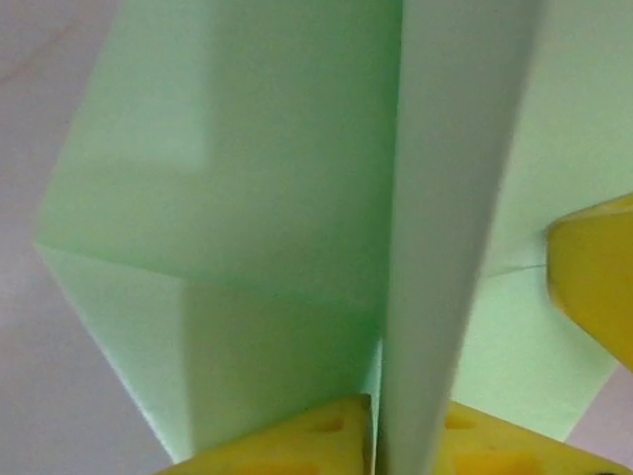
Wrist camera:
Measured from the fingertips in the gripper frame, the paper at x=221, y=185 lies 3 cm to the left, 4 cm up and 1 cm forward.
